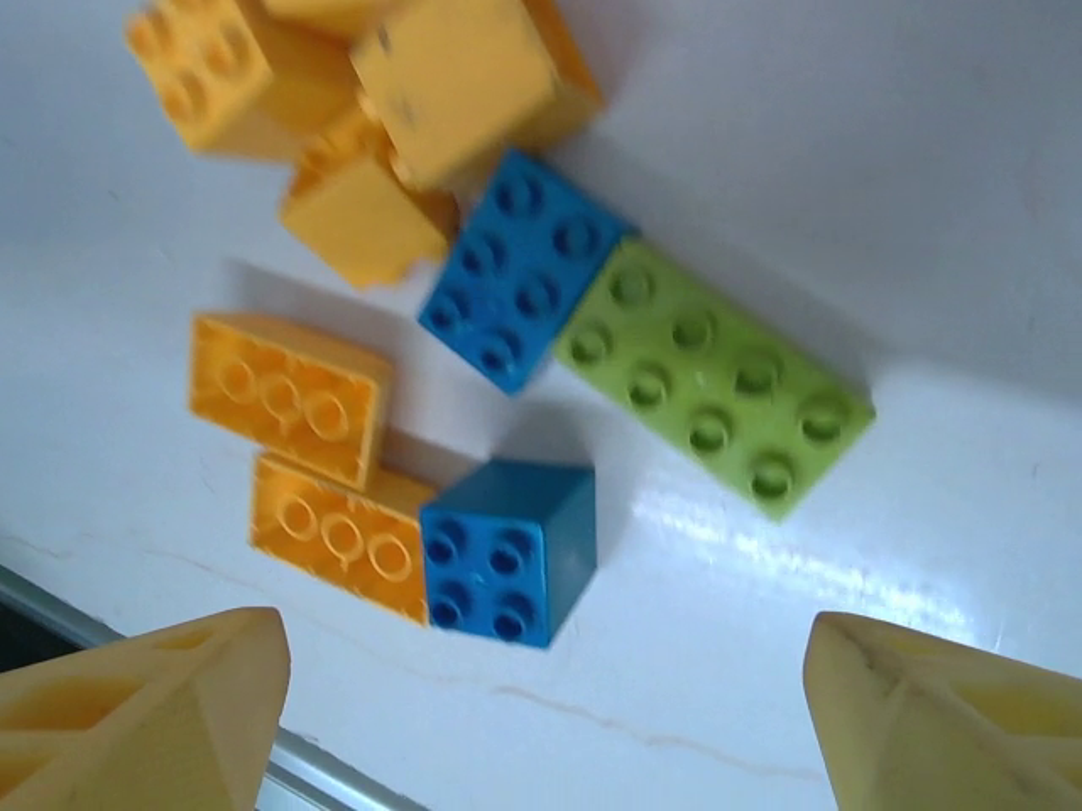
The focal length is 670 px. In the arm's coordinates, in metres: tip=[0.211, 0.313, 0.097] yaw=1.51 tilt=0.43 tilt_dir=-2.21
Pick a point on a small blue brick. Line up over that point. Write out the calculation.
Small blue brick: pixel (535, 244)
Spot straight below the gripper: (664, 465)
Gap right in the picture ≈ -0.028 m
Gap up in the picture ≈ 0.054 m
Picture right, in the arm's axes = (cos(yaw), sin(yaw)) = (cos(1.51), sin(1.51)) = (0.061, 0.998)
Picture up, in the arm's axes = (-sin(yaw), cos(yaw)) = (-0.998, 0.061)
Move = gap right × picture right + gap up × picture up = -0.028 × (0.061, 0.998) + 0.054 × (-0.998, 0.061) = (-0.056, -0.025) m
Target = tip + move = (0.211, 0.313) + (-0.056, -0.025) = (0.155, 0.288) m
Distance to move = √((-0.056)² + (-0.025)²) = 0.061 m
Lined up before the move (within 0.02 m)? 0.061 ≥ 0.02, so no
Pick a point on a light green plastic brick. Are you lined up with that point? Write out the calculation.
Light green plastic brick: pixel (707, 375)
Spot straight below the gripper: (664, 465)
Gap right in the picture ≈ 0.011 m
Gap up in the picture ≈ 0.027 m
Picture right, in the arm's axes = (cos(yaw), sin(yaw)) = (cos(1.51), sin(1.51)) = (0.061, 0.998)
Picture up, in the arm's axes = (-sin(yaw), cos(yaw)) = (-0.998, 0.061)
Move = gap right × picture right + gap up × picture up = 0.011 × (0.061, 0.998) + 0.027 × (-0.998, 0.061) = (-0.026, 0.013) m
Target = tip + move = (0.211, 0.313) + (-0.026, 0.013) = (0.185, 0.326) m
Distance to move = √((-0.026)² + 0.013²) = 0.029 m
Lined up (within 0.02 m)? 0.029 ≥ 0.02, so no
